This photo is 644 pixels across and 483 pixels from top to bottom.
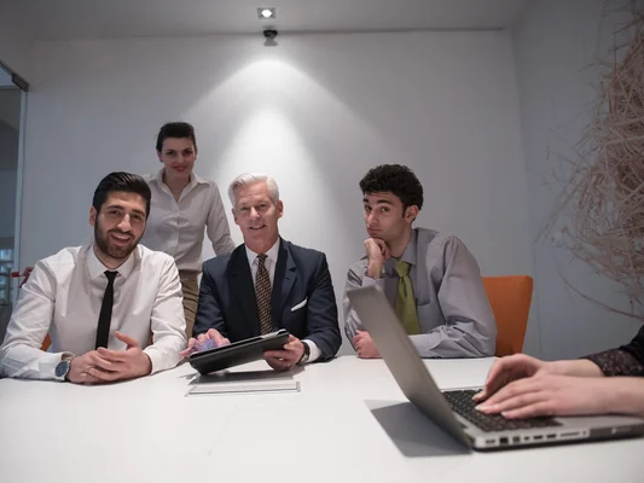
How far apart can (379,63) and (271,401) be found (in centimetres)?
372

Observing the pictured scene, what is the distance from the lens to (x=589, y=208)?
3038mm

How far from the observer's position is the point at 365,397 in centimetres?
106

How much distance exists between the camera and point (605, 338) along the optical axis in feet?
9.49

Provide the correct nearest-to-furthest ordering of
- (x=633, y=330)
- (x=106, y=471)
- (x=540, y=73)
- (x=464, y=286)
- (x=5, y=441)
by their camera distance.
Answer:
(x=106, y=471), (x=5, y=441), (x=464, y=286), (x=633, y=330), (x=540, y=73)

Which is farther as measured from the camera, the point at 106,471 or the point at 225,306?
the point at 225,306

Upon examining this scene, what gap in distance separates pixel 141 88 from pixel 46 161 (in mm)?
1028

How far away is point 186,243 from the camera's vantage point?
303cm

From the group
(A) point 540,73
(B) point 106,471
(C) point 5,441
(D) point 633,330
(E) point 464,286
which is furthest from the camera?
(A) point 540,73

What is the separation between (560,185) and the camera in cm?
347

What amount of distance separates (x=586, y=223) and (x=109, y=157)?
12.2ft

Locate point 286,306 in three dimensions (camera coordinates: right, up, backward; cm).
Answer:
(-15, -28, -199)

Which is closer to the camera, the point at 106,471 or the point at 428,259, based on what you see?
the point at 106,471

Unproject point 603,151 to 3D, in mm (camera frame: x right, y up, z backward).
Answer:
(1698, 543, -2874)

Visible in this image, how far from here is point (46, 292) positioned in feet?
5.79

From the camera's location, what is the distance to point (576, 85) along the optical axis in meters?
3.20

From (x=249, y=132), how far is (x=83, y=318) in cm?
263

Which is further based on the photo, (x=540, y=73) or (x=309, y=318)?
(x=540, y=73)

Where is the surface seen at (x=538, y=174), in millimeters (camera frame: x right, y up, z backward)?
(1748, 543, -3836)

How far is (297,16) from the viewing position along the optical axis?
12.8 ft

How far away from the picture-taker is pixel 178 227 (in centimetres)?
299

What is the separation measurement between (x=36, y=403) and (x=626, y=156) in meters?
2.97

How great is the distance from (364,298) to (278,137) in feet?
11.3
